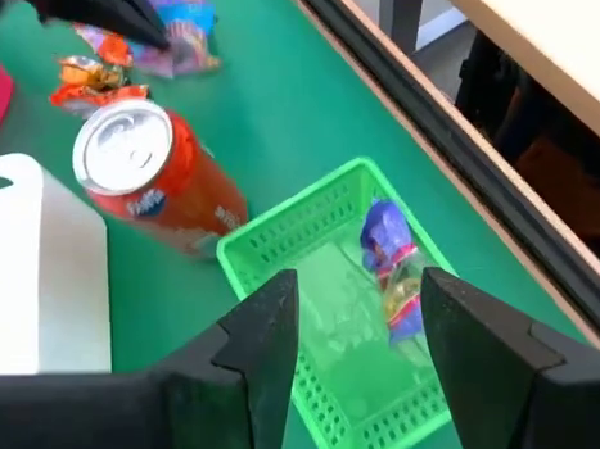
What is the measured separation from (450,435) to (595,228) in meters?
0.798

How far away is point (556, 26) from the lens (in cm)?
31.4

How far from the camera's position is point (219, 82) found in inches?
14.76

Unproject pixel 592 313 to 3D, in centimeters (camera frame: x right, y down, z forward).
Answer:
(18.4, 5.6, 25.4)

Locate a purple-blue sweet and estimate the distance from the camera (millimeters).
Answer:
[389, 255], 247 millimeters

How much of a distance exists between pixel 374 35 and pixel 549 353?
33.3cm

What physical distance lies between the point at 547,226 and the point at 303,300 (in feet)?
0.563

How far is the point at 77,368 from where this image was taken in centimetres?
26.1

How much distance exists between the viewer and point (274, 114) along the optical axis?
35.4 cm

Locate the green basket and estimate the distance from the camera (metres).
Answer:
(292, 237), 0.291 metres

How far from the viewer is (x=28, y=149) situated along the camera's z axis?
381 mm

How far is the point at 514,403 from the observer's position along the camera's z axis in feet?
0.208

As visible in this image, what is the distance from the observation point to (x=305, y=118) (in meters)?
0.348

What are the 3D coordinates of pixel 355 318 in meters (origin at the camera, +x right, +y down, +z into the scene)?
(0.038, 0.064, 0.285)

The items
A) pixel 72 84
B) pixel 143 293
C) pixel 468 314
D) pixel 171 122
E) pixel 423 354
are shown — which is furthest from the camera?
pixel 72 84

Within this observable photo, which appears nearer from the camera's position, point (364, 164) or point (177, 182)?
point (177, 182)

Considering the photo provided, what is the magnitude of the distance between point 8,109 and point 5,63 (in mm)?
58

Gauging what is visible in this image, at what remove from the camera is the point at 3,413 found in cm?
3.6

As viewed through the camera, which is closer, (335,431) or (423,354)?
(335,431)
